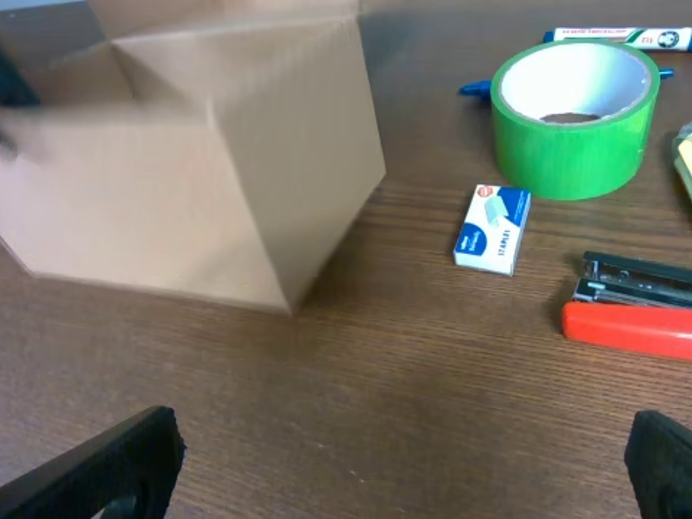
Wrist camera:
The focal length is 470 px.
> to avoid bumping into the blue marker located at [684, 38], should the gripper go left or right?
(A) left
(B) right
A
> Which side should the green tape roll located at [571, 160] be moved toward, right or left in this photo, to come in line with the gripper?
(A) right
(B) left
B
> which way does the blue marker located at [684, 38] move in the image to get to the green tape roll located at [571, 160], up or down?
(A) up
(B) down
B
